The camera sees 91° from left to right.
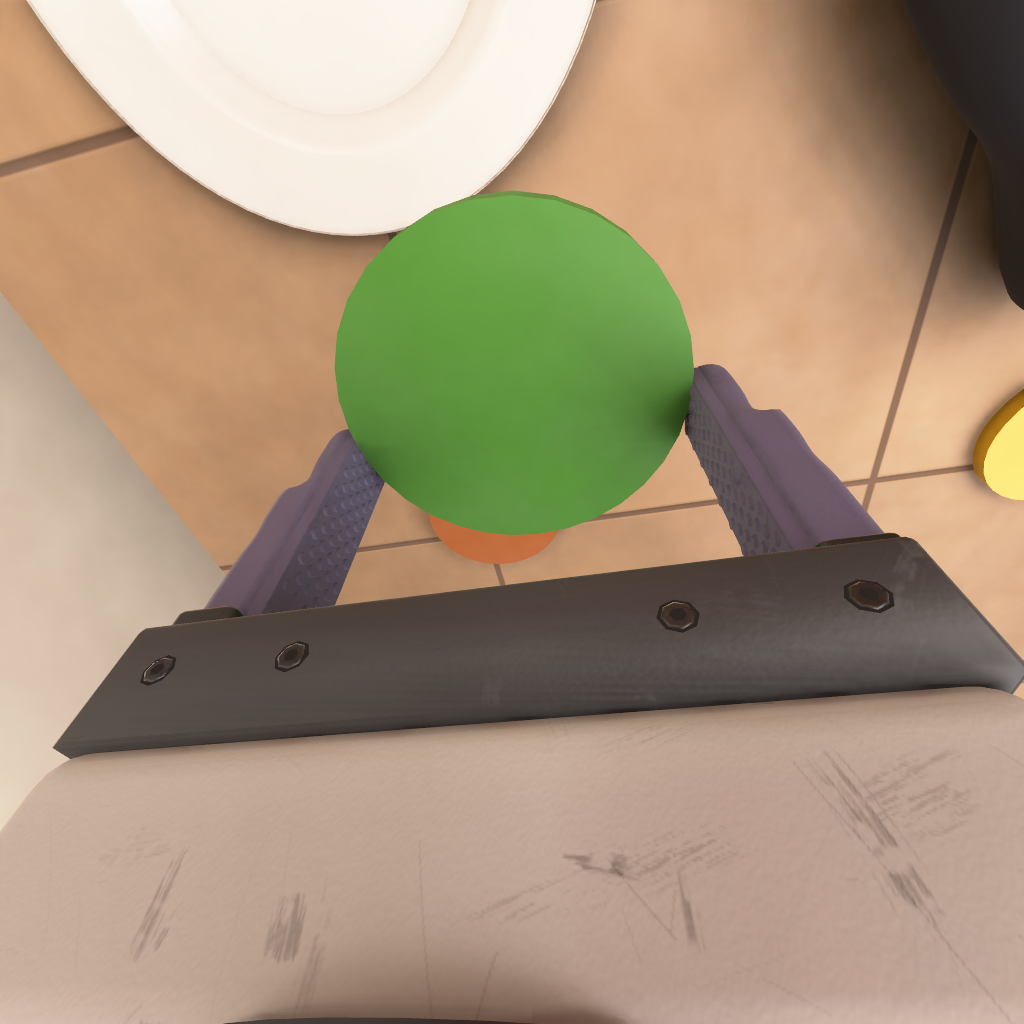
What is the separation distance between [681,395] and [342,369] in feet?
0.297

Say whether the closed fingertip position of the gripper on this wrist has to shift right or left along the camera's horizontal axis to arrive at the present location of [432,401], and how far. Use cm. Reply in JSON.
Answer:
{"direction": "left", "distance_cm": 2.5}

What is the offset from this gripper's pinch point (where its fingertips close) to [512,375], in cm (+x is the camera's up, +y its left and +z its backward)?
(1.1, 0.3, 2.0)

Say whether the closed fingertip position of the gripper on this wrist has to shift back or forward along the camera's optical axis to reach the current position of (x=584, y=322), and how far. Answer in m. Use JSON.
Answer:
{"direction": "back", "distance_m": 0.029}

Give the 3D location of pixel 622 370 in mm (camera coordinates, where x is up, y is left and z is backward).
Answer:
(37, -29, -129)

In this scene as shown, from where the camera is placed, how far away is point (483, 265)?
11.5cm

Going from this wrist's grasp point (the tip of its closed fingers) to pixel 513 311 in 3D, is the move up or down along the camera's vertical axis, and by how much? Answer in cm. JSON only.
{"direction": "up", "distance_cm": 2.3}

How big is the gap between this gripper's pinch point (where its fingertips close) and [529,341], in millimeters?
31

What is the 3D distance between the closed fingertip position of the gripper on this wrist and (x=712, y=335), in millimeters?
174

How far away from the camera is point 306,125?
21.2 cm

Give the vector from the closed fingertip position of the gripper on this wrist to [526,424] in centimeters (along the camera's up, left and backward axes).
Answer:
(-0.1, -0.1, 1.1)

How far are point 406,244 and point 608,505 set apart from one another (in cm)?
9.1

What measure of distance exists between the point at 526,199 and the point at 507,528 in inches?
3.64

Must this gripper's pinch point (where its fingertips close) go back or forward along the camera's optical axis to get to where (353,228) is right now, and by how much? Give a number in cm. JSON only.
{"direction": "forward", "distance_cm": 7.9}

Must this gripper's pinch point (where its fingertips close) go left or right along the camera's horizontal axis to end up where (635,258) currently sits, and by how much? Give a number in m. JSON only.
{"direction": "right", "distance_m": 0.025}

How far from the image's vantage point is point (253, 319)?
0.897ft

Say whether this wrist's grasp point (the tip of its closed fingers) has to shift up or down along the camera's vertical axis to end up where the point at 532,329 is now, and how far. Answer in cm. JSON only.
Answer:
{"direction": "up", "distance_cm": 2.0}

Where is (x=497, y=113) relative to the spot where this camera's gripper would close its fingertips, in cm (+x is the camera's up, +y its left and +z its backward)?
(13.7, 0.9, -5.1)

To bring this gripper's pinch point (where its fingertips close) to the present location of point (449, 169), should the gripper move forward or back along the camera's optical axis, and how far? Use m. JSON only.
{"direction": "forward", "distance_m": 0.064}

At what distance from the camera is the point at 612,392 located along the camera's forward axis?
13.3 cm
